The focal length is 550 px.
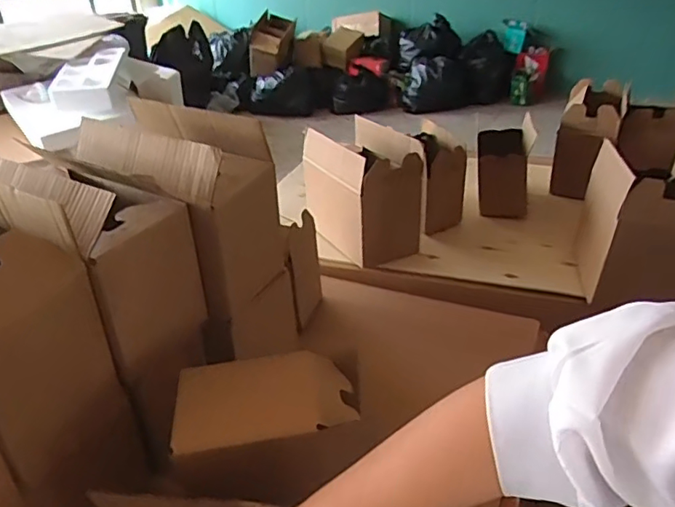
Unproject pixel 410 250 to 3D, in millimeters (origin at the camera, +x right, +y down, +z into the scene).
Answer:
(147, -5, 1104)

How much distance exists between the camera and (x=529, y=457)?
32.1cm

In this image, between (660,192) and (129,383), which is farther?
(660,192)

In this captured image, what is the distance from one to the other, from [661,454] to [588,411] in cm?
3.7

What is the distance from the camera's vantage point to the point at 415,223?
1077mm

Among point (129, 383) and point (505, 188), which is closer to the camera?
point (129, 383)

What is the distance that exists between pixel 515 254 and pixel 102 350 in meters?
0.83

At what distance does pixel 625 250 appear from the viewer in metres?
0.85

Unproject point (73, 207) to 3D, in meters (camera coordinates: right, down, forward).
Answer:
(-0.259, -0.045, 0.540)

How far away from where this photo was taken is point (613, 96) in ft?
4.50

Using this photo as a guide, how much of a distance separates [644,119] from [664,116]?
0.04 m

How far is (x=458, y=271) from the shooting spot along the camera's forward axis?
106.1 cm

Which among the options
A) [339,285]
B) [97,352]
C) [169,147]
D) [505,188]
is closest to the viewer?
[97,352]

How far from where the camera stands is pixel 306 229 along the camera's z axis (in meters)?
0.89

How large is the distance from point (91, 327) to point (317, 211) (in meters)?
0.70

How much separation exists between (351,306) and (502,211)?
1.708 ft

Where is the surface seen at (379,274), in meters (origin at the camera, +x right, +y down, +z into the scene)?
(0.082, 0.041, 1.074)

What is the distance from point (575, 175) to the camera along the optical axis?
51.94 inches

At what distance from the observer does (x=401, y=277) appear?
1.06m

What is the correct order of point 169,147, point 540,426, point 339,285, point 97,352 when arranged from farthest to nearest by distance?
point 339,285
point 169,147
point 97,352
point 540,426

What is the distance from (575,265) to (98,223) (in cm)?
86.7

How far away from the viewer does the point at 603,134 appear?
4.127 ft

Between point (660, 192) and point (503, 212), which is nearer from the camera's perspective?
point (660, 192)
